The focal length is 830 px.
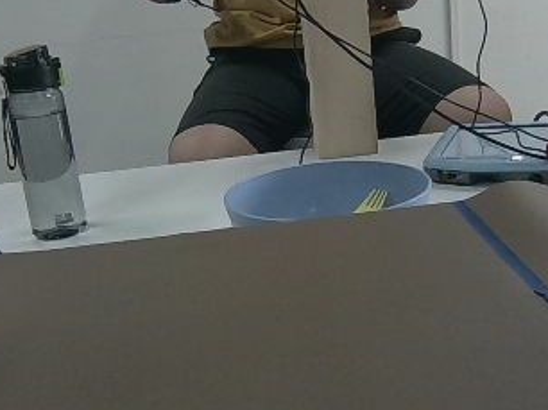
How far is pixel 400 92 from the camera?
148.5 cm

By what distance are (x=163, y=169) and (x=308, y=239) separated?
2.337 ft

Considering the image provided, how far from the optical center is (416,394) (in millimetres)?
409

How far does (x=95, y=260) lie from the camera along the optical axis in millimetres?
648

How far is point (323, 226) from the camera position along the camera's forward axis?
665mm

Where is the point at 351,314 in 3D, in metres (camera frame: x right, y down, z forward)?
(0.048, 0.067, 0.507)

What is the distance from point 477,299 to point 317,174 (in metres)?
0.386

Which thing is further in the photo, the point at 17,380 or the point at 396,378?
the point at 17,380

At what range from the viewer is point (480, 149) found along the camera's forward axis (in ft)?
3.671

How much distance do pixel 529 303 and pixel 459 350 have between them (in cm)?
7.2

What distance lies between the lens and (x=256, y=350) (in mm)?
473

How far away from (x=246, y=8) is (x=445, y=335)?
1302 mm

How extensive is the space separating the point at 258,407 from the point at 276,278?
16.7 cm

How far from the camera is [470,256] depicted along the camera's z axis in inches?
22.61

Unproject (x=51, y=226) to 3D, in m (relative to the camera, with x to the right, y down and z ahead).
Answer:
(-0.273, 0.027, 1.028)

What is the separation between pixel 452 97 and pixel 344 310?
0.970 metres

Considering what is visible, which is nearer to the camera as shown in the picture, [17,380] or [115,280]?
[17,380]

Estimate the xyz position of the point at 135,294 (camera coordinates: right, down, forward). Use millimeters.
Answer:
(-95, 61, 572)

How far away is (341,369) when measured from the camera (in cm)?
44.2

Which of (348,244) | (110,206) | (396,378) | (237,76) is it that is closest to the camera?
(396,378)

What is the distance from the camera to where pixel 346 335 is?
47.9 cm

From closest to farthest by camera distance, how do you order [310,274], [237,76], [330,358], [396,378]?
[396,378]
[330,358]
[310,274]
[237,76]
